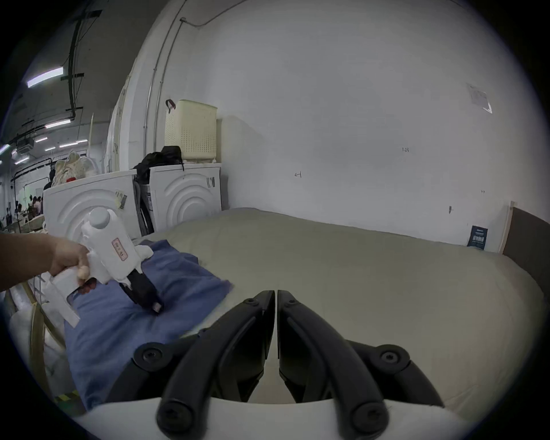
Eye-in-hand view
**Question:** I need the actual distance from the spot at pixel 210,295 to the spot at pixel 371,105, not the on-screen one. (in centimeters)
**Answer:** Roughly 110.7 cm in a straight line.

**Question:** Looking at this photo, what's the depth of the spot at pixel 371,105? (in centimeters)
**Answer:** Depth: 65.7 cm.

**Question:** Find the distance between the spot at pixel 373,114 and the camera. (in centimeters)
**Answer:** Approximately 66.9 cm.

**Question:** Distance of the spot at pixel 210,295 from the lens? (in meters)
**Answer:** Around 0.321 m.

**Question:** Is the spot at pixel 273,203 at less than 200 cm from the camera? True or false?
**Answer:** True

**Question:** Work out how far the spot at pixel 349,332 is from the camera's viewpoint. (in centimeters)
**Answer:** Around 23.0 cm.

